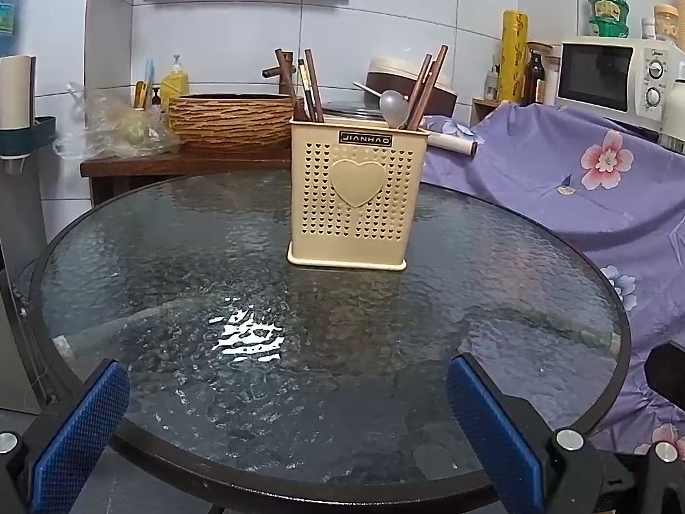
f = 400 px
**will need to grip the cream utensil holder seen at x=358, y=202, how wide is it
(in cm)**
Maybe 13.1 centimeters.

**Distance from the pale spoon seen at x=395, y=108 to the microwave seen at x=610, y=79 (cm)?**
Around 91.5 centimeters.

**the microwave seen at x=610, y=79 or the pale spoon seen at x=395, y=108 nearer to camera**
The pale spoon sits closer.

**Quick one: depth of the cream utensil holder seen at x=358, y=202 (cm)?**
About 40.6 centimeters.

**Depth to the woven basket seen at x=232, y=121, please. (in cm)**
Somewhere near 93.4 centimeters.

